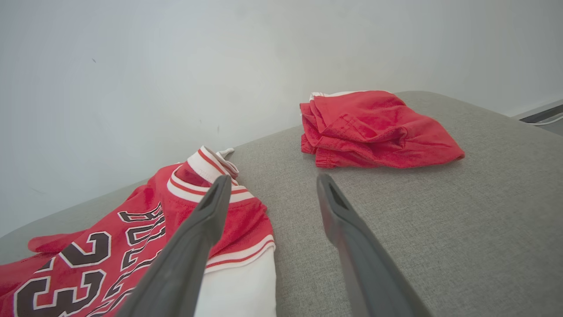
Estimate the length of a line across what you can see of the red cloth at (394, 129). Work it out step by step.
True span ≈ 15.0 cm
Opposite edges: (304, 129), (444, 129)
Span in the image = 444 - 304 = 140 px
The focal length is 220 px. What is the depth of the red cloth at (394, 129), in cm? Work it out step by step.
Distance = focal length × true span / span in the image = 220 × 15.0 / 140 = 23.6 cm
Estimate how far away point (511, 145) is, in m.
0.21
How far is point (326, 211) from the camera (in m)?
0.09
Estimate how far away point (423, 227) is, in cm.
16.8
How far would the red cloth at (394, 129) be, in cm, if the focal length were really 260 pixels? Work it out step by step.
Distance = focal length × true span / span in the image = 260 × 15.0 / 140 = 27.9 cm
